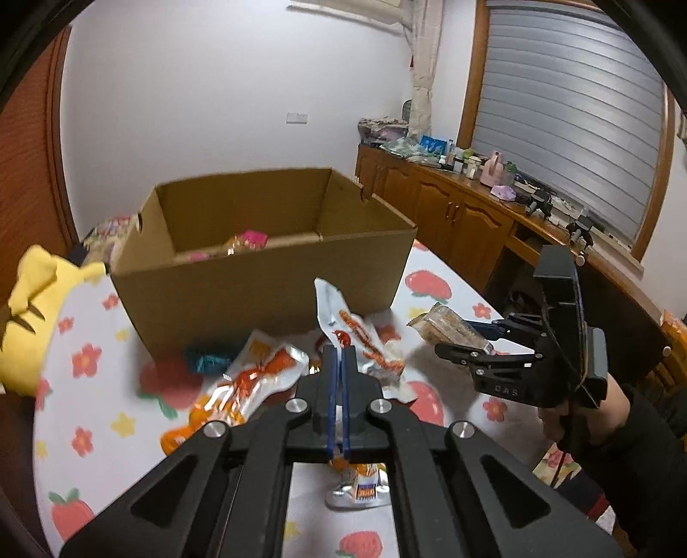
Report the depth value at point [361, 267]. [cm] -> The camera sees point [361, 267] at a depth of 27.0 centimetres.
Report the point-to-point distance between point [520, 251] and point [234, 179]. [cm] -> The distance separating point [520, 251] and point [234, 179] is roughly 123.9 centimetres.
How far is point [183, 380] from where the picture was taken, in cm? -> From where the picture was taken, point [183, 380] is about 22.1 centimetres away.
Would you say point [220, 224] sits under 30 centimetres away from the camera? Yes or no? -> no
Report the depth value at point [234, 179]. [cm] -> Point [234, 179] appears at a camera distance of 36.4 centimetres.
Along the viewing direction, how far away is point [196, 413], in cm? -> The picture puts point [196, 413] at a depth of 18.4 centimetres.
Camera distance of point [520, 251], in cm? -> As far as I can tell, point [520, 251] is 105.7 centimetres from the camera.
